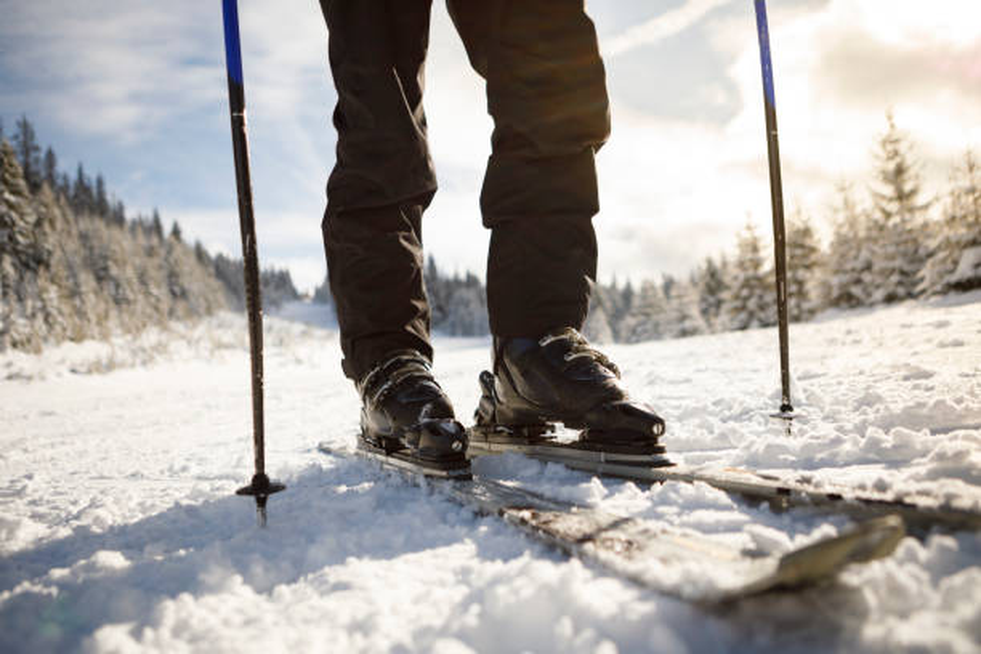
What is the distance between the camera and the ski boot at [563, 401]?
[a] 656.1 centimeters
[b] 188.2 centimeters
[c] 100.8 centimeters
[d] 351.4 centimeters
c
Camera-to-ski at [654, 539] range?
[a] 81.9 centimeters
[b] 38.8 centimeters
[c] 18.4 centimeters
a
